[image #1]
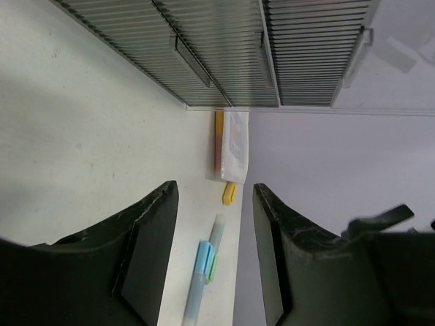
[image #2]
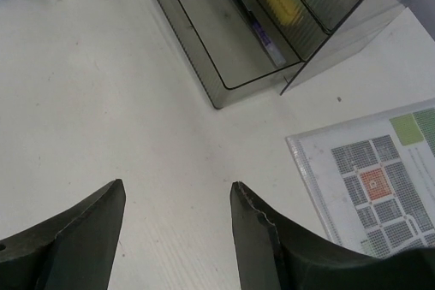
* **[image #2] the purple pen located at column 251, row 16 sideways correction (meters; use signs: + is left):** -0.08
